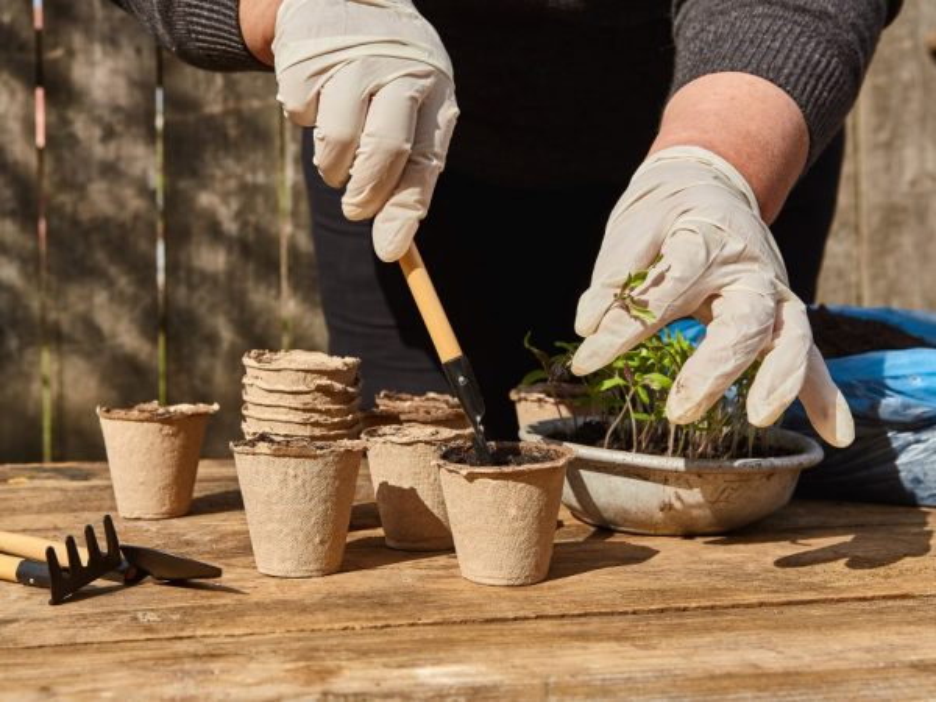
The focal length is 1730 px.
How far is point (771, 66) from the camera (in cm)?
105.4
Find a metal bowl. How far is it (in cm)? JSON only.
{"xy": [676, 485], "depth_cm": 98.2}
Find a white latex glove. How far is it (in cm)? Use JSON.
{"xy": [707, 290], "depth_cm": 94.8}
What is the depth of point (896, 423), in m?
1.114
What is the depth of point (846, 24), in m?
1.088
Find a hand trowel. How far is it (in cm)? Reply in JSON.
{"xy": [446, 347], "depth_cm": 96.5}
